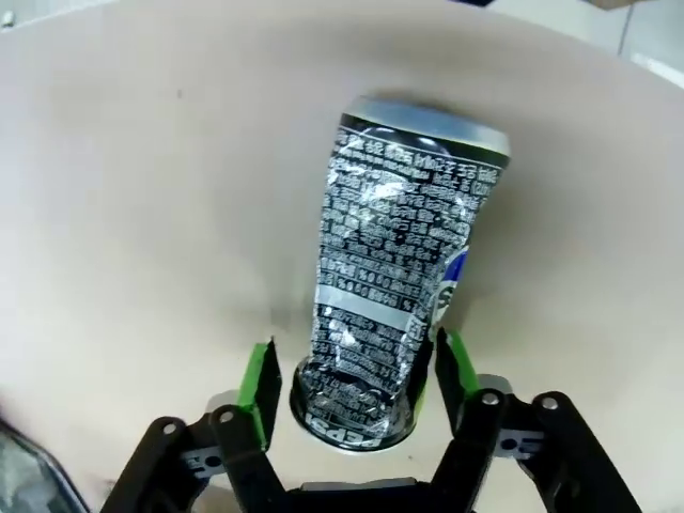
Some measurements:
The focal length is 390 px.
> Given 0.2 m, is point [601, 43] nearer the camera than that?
yes
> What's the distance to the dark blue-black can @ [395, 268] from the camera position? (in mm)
108 mm
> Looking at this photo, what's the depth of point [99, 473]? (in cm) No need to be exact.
27 cm
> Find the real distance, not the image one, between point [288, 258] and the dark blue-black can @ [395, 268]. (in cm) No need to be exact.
6 cm
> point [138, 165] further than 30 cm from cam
no
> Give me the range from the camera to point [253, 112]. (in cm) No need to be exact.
14 cm
